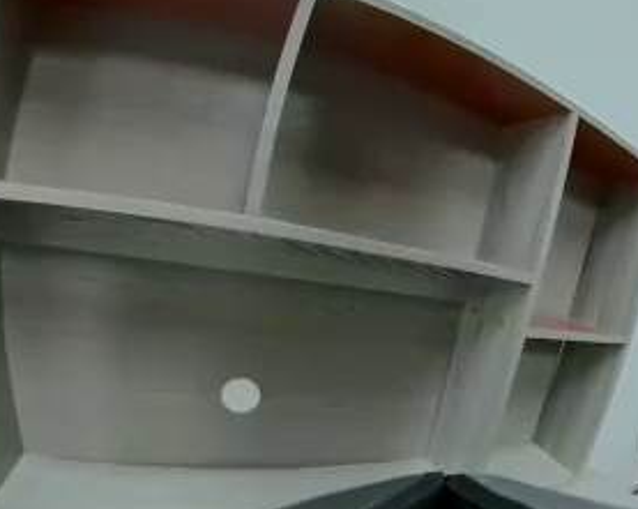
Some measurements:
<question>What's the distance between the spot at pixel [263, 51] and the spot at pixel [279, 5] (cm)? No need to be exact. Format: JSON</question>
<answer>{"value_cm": 9}</answer>
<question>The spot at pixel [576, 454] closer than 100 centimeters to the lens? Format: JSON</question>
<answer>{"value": true}</answer>
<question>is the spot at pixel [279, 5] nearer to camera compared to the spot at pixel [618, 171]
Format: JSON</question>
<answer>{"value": true}</answer>
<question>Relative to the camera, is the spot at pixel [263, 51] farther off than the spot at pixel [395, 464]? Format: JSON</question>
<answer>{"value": false}</answer>
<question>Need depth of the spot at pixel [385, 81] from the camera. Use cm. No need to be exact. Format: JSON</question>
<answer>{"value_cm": 43}</answer>
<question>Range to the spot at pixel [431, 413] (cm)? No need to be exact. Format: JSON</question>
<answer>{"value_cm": 50}</answer>
